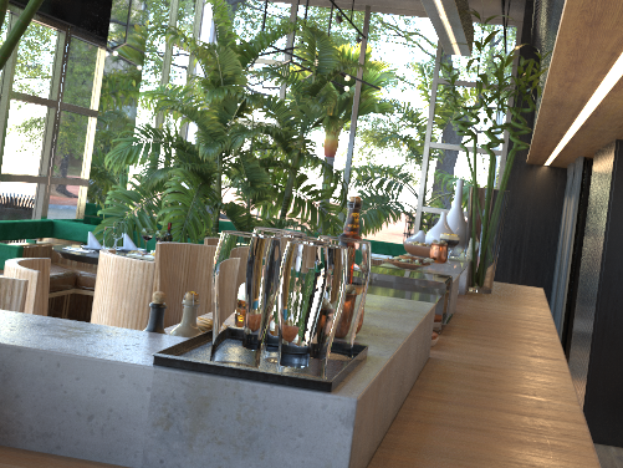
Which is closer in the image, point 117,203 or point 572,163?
point 117,203

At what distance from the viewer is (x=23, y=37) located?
9.44 metres

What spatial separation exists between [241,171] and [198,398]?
894cm

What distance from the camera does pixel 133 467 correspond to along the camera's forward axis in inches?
65.8

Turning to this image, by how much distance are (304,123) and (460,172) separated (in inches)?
152

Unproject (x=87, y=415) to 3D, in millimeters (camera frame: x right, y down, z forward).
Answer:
(-332, 268, 1682)

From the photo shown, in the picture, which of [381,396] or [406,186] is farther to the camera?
[406,186]

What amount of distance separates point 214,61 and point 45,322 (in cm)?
872

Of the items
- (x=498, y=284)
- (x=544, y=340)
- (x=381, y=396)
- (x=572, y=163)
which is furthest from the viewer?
(x=572, y=163)

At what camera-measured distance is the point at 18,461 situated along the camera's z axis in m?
1.63

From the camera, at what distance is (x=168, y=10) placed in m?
13.0

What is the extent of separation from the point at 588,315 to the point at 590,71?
13.5 ft

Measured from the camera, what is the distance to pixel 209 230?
9966 millimetres

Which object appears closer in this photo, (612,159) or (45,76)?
(612,159)

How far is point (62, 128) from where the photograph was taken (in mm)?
10225

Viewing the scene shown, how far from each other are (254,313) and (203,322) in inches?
54.3

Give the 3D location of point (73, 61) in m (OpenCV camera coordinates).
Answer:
(-2.19, -1.59, 10.19)

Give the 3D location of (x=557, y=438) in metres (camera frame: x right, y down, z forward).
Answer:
(0.50, 0.41, 2.23)

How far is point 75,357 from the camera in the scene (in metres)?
1.68

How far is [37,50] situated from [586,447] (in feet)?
27.5

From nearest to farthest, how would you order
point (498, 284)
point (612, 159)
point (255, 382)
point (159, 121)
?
point (255, 382)
point (498, 284)
point (612, 159)
point (159, 121)

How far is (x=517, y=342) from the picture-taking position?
3.69 meters

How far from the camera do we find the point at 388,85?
1392cm
